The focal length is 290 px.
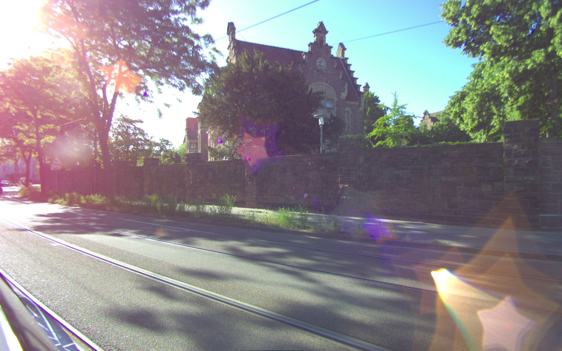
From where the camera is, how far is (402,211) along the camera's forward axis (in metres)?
9.34

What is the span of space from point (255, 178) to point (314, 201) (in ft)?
10.4

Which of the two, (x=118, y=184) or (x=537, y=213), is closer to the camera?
(x=537, y=213)

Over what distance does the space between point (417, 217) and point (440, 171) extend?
1506 mm

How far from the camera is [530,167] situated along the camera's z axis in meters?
7.36

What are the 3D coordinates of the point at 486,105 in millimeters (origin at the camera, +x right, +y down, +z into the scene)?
(10247, -3293, 14278)

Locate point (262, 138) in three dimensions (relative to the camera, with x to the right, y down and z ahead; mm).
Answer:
(-1014, -2470, 20663)

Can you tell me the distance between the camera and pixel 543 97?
52.4 ft

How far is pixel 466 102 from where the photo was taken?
1642cm

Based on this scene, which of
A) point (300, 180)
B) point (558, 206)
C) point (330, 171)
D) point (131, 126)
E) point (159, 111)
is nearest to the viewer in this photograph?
point (558, 206)

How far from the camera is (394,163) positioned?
9546 millimetres

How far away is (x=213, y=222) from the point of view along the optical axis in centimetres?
987

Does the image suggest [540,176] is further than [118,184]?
No

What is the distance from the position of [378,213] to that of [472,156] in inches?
124

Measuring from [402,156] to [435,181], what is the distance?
1.21 m

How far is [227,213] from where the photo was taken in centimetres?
987

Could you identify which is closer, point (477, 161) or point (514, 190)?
point (514, 190)

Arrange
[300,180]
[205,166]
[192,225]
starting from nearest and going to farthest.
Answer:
[192,225] < [300,180] < [205,166]

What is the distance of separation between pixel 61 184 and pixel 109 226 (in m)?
26.3

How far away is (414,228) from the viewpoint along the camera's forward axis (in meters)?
7.94

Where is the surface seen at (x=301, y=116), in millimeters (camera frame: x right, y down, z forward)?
(1475, -3401, 17745)

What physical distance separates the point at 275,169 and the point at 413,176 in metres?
5.58

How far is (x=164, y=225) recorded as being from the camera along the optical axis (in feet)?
33.6
